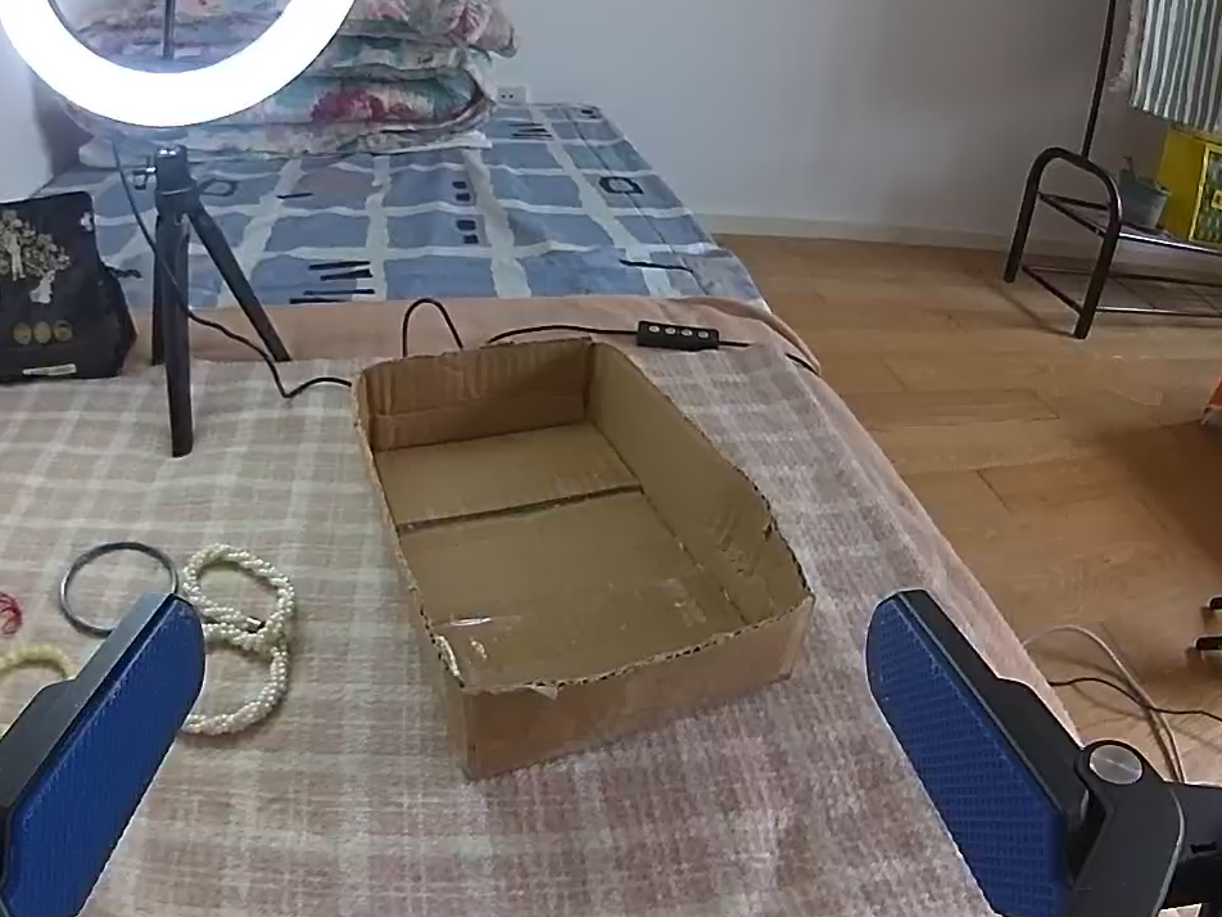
Looking at the cardboard box located at (605, 578), how wide is it in centimeters?
18.4 centimeters.

Which has the lower depth value, the clothes rack located at (1118, 230) or the cardboard box located at (605, 578)?
The cardboard box.

